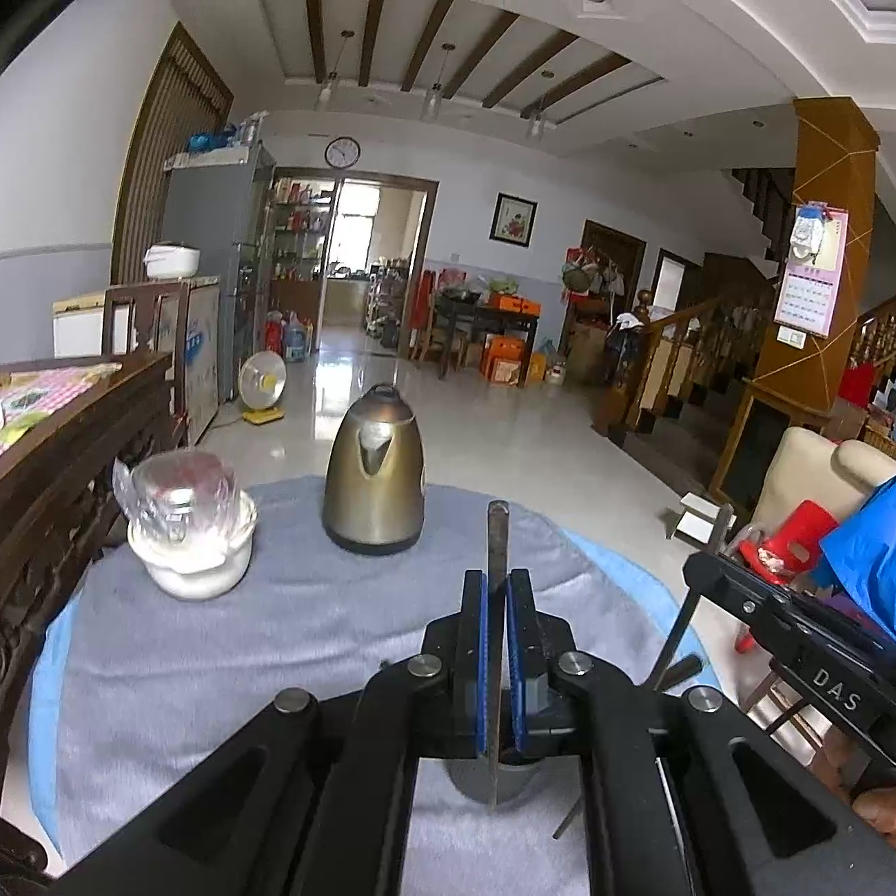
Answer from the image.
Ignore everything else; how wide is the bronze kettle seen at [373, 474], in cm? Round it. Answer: Around 14 centimeters, I'd say.
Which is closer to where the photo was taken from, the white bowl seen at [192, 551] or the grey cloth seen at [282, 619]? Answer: That would be the white bowl.
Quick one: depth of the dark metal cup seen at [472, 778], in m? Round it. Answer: Somewhere near 0.28 meters.
